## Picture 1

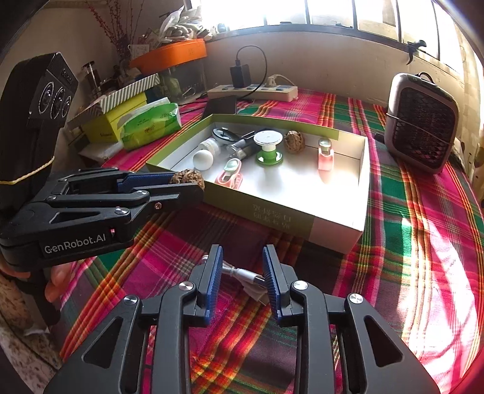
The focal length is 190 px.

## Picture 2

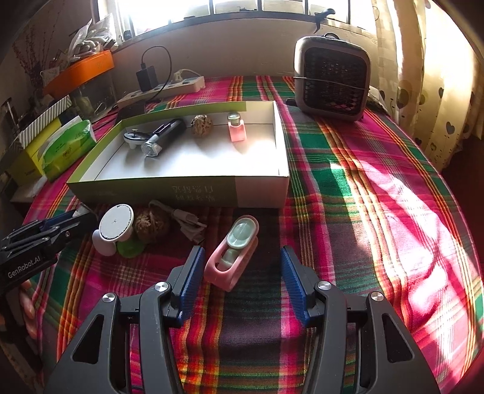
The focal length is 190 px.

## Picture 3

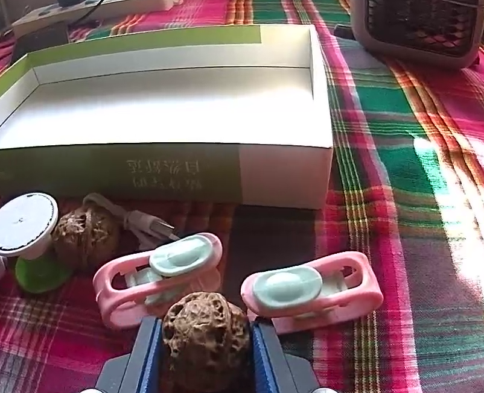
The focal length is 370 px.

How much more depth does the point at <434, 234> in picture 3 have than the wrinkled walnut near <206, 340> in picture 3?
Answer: Measured from the camera, the point at <434, 234> in picture 3 sits behind the wrinkled walnut near <206, 340> in picture 3 by 54 millimetres.
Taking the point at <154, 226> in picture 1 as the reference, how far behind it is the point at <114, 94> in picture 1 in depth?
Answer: The depth of the point at <114, 94> in picture 1 minus the depth of the point at <154, 226> in picture 1 comes out to 129 millimetres.
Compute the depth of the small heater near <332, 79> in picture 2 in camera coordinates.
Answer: By my estimate, the small heater near <332, 79> in picture 2 is 197 millimetres from the camera.
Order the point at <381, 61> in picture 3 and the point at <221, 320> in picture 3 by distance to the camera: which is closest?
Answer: Comparing how far the point at <381, 61> in picture 3 and the point at <221, 320> in picture 3 are from the camera, the nearer is the point at <221, 320> in picture 3.
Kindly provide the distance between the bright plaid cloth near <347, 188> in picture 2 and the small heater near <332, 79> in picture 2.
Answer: Between the bright plaid cloth near <347, 188> in picture 2 and the small heater near <332, 79> in picture 2, the distance is 167 millimetres.
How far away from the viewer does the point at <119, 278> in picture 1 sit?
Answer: From where the picture was taken, the point at <119, 278> in picture 1 is about 147 millimetres away.
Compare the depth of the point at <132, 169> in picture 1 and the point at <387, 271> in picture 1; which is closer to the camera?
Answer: Of the point at <387, 271> in picture 1 and the point at <132, 169> in picture 1, the one nearer the lens is the point at <387, 271> in picture 1.
